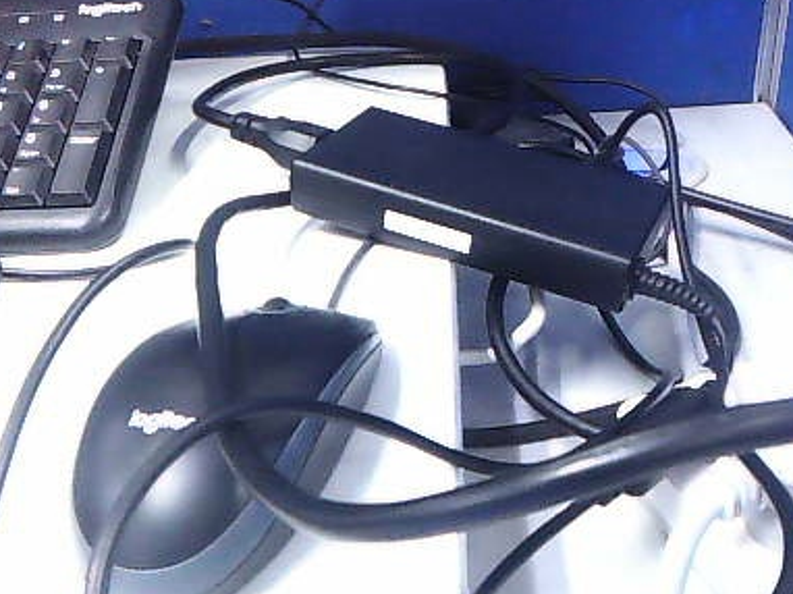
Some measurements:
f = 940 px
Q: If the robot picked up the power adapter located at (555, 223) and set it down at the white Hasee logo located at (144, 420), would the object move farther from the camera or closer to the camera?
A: Closer
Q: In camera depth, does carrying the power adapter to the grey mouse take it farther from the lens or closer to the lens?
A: Closer
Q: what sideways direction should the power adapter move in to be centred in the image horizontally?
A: Left
